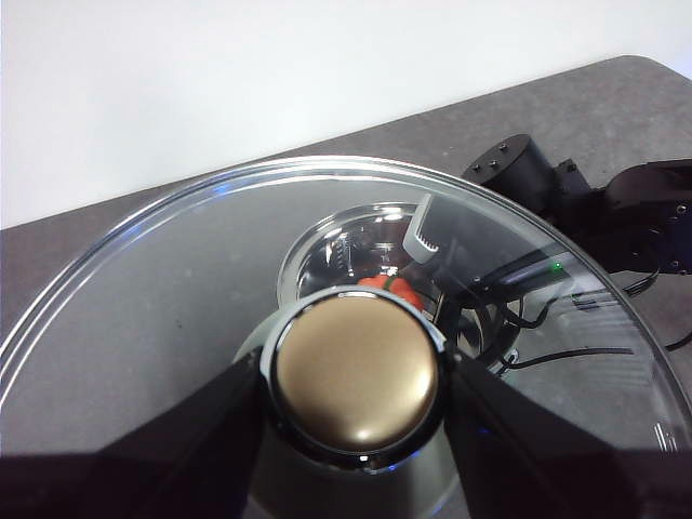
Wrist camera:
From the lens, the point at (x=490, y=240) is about 0.212 m away.
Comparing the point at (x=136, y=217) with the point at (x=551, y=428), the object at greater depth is the point at (x=136, y=217).
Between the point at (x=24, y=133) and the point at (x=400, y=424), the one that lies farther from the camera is the point at (x=24, y=133).
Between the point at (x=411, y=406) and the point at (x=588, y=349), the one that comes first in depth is the point at (x=411, y=406).
